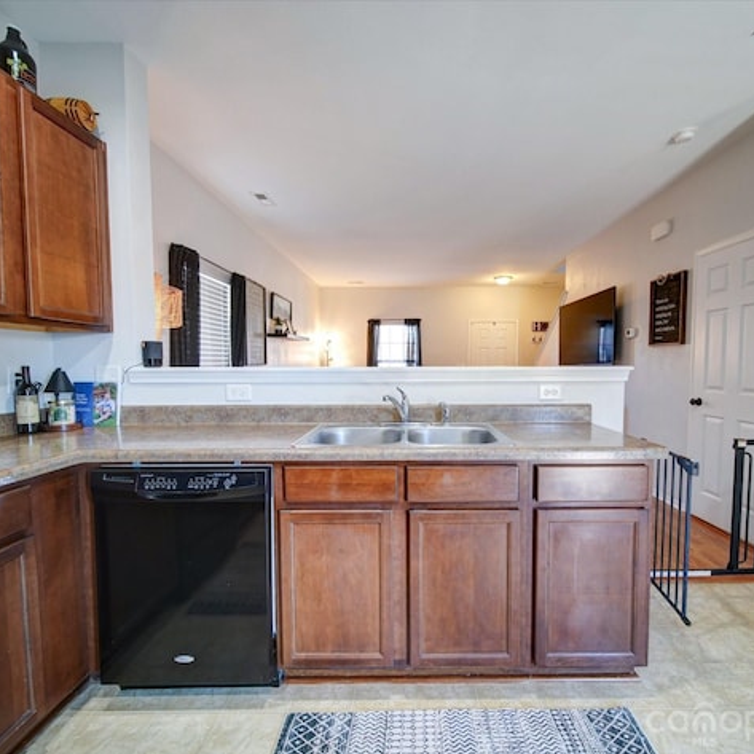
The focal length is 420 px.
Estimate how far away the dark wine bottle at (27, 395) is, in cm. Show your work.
Opposite edges: (25, 365), (28, 434)
True span ≈ 29.6 cm
Span in pixels = √((28 - 25)² + (434 - 365)²) = 69 px
Depth = focal length × true span / span in pixels = 420 × 29.6 / 69 = 180.2 cm
